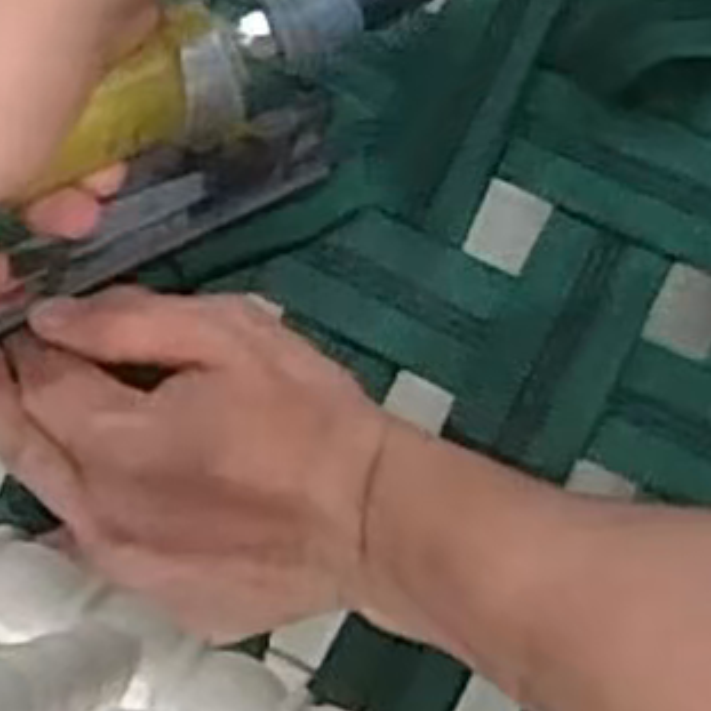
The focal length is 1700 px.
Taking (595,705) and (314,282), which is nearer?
(595,705)

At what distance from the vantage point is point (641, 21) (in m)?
0.59

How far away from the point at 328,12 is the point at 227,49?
0.04 metres

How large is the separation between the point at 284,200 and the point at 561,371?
0.11m

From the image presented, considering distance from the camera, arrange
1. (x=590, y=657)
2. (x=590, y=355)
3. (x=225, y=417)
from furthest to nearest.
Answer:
(x=590, y=355) > (x=225, y=417) > (x=590, y=657)

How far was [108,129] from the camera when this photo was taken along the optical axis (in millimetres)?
508

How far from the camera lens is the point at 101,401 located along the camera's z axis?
52.4 cm

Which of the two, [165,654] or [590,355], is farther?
[590,355]

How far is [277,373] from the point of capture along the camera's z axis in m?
0.53

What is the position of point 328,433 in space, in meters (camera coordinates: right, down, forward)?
(-0.008, 0.023, 0.519)

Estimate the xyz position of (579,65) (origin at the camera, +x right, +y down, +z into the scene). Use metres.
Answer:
(0.079, -0.102, 0.591)

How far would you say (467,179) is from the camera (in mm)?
591

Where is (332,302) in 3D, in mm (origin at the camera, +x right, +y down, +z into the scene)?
(-8, -18, 586)

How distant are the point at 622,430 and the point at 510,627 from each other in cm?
11.1

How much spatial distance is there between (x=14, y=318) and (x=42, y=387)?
35mm

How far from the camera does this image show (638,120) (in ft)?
1.93

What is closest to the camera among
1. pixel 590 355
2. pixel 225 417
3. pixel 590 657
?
pixel 590 657

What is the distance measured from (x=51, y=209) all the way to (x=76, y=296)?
0.05 m

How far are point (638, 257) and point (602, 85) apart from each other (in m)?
0.06

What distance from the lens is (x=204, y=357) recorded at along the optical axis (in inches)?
20.74

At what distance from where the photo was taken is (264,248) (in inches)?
23.20

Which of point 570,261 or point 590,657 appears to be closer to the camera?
point 590,657

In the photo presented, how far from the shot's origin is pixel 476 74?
1.969ft
